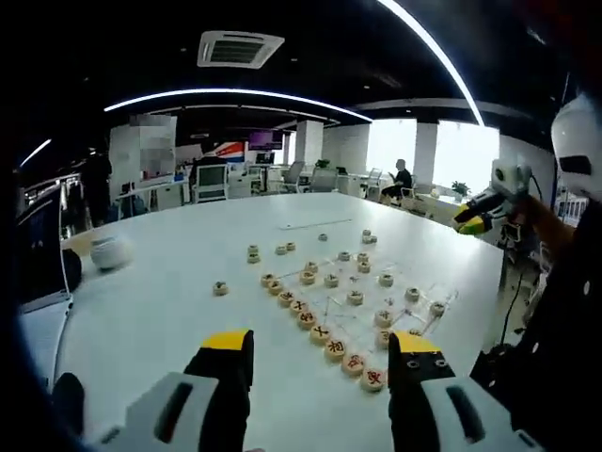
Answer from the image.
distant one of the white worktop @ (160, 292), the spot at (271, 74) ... the spot at (271, 74)
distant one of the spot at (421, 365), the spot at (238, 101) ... the spot at (238, 101)
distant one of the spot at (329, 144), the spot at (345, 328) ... the spot at (329, 144)
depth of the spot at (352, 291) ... 32 cm
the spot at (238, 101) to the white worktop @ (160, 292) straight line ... 520 cm
